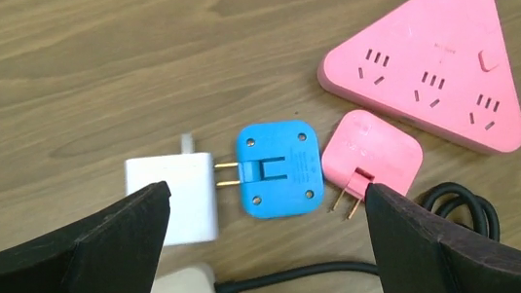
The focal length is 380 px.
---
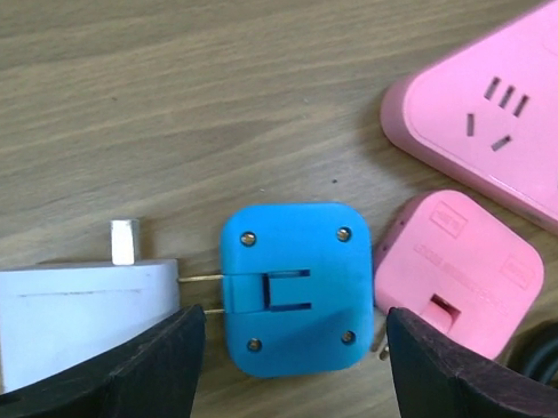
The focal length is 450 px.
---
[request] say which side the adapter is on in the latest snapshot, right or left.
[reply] right
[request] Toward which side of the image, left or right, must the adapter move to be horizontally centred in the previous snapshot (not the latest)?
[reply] left
